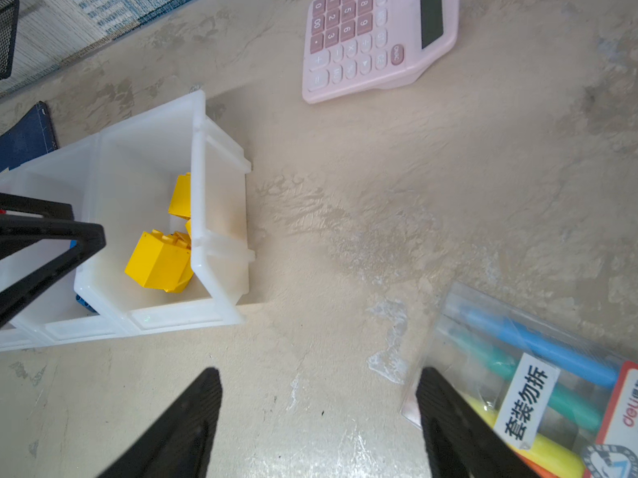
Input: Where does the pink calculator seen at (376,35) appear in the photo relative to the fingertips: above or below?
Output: above
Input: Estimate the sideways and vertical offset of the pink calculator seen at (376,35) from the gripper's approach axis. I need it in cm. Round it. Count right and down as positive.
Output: 6, -12
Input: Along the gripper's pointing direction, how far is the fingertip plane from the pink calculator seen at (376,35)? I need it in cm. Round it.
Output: 24
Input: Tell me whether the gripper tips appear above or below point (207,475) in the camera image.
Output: above
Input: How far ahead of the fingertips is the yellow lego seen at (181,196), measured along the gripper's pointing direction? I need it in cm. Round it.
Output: 20
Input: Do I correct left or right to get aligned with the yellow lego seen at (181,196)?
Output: left
